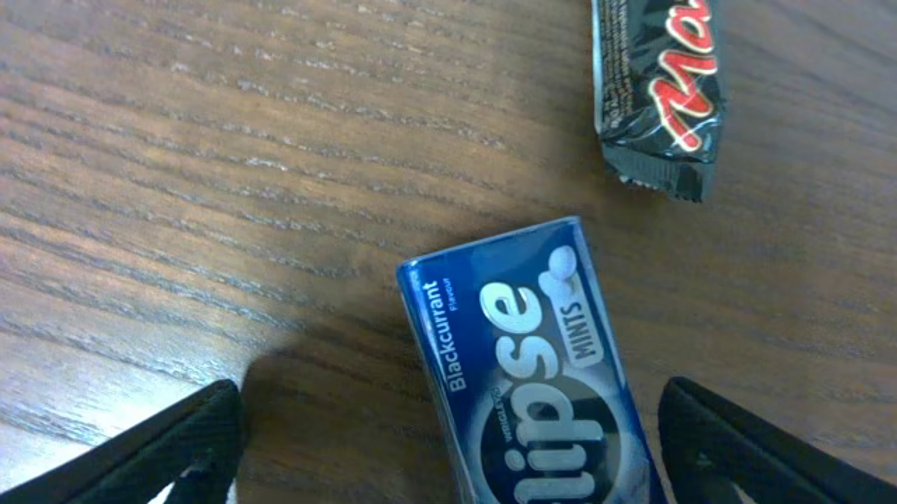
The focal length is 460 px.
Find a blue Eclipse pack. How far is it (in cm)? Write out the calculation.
Location: (499, 293)
Edges: (438, 409), (619, 357)
Apparent size = √((619 - 438)² + (409 - 357)²) = 188 px
Physical size ≈ 3.6 cm
Distance = focal length × physical size / apparent size = 460 × 3.6 / 188 = 8.8 cm
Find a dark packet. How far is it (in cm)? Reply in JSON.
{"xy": [655, 35], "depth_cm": 10.4}
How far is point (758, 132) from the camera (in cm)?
12.4
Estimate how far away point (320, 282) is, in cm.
10.7
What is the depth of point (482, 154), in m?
0.115
